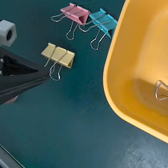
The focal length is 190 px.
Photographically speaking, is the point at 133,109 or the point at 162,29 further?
the point at 162,29

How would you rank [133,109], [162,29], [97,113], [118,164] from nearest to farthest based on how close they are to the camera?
[133,109] < [162,29] < [118,164] < [97,113]

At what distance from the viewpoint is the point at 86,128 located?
317mm

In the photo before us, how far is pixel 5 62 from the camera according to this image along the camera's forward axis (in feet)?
0.919

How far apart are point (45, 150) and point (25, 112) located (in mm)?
91

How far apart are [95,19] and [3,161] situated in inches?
12.99

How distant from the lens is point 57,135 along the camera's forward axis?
1.169 ft

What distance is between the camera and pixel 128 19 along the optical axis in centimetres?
22.3

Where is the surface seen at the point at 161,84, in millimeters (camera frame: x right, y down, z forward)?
(108, 1, 243)

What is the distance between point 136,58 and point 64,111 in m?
0.165

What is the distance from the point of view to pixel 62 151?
344 mm

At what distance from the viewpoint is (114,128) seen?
0.286 m

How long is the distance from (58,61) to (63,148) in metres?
0.144

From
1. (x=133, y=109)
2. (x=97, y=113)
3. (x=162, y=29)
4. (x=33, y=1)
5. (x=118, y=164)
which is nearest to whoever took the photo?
(x=133, y=109)

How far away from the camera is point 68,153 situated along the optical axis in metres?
0.335

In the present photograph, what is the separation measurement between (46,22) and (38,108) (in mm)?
166

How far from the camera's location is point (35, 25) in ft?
1.424

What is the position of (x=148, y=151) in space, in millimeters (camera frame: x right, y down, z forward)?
(91, 87, 248)

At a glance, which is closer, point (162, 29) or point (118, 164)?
point (162, 29)

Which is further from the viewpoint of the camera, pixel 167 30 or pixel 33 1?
pixel 33 1

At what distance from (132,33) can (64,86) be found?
0.557 ft

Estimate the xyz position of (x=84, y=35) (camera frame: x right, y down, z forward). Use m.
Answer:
(0.004, -0.083, 0.344)

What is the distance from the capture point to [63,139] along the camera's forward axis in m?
0.346
